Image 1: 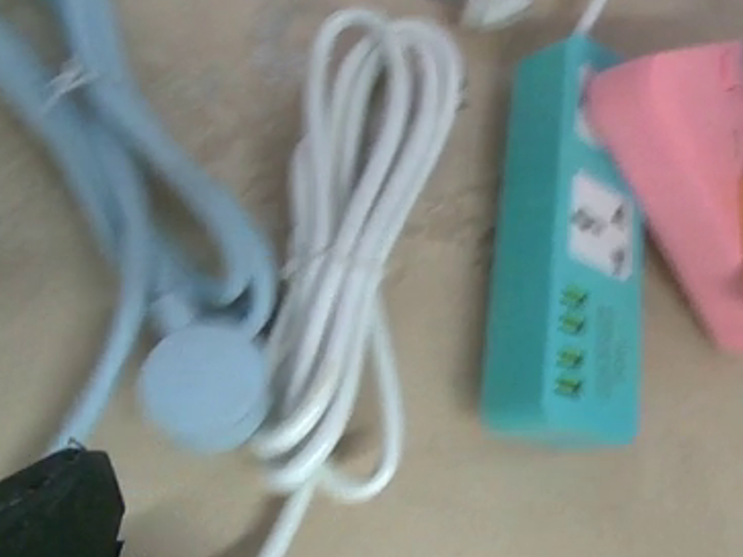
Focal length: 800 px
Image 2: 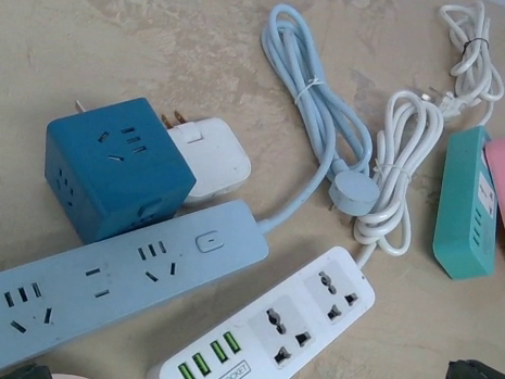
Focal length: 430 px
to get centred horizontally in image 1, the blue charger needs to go left.
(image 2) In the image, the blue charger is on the left.
